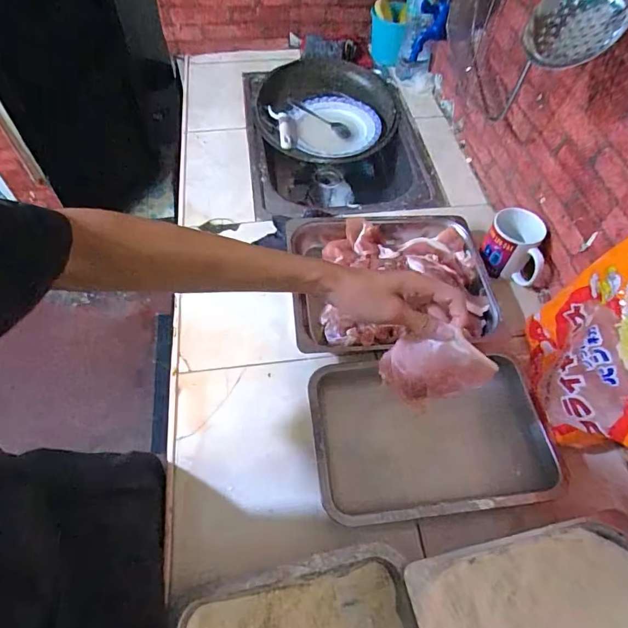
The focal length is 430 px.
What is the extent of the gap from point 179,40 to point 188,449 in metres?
1.042

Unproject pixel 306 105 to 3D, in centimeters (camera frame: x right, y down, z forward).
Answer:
(-2.0, -51.2, 106.7)

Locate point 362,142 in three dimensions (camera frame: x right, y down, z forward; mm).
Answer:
(114, -405, 1022)

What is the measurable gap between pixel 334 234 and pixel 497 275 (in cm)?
29.0

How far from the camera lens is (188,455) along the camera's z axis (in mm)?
580

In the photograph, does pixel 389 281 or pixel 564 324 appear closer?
pixel 389 281

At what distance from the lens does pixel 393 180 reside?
1.039 metres

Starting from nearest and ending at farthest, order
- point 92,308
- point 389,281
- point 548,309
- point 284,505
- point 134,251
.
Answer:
point 134,251 < point 389,281 < point 284,505 < point 548,309 < point 92,308

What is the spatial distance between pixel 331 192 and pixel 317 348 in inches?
23.09

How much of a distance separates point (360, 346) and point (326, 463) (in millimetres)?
166

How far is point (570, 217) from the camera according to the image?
0.657 metres

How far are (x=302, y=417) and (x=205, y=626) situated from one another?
10.11 inches

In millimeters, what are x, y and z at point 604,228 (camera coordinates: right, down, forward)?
(393, -116, 587)

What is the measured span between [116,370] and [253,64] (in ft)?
3.606

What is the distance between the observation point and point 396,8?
44.96 inches

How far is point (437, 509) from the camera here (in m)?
0.509

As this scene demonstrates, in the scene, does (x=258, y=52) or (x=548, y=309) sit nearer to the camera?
(x=548, y=309)

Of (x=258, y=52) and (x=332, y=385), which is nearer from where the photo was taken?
(x=332, y=385)

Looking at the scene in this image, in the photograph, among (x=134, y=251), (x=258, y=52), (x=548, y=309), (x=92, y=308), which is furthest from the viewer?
(x=92, y=308)

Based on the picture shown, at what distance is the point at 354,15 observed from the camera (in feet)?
3.842

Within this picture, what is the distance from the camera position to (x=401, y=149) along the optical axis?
38.84 inches

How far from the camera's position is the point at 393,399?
1.959ft

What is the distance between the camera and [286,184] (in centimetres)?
107.1
